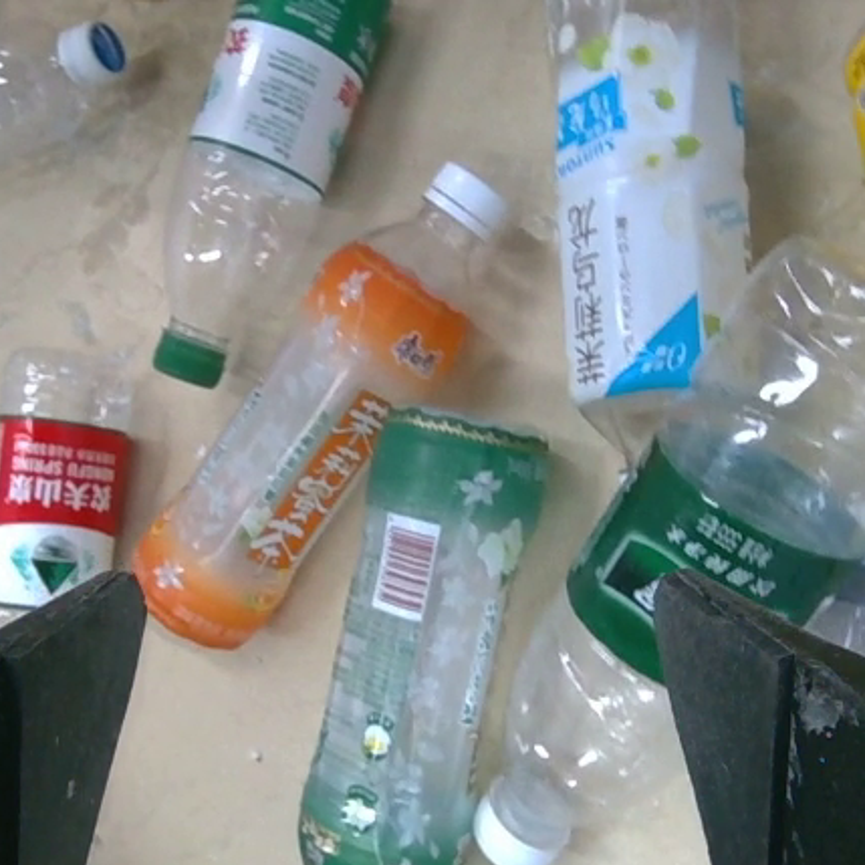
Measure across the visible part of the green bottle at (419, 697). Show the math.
True size ≈ 5.4 cm
Edges: (332, 678), (481, 711)
Size in the image = √((481 − 332)² + (711 − 678)²) = 153 px
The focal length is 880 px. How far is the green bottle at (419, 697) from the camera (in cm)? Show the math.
Depth = focal length × true size ÷ size in the image = 880 × 5.4 ÷ 153 = 31.1 cm
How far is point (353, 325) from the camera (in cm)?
32.0
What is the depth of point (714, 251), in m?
0.27
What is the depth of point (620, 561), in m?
0.24
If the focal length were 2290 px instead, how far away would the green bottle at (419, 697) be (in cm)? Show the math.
Depth = focal length × true size ÷ size in the image = 2290 × 5.4 ÷ 153 = 80.8 cm
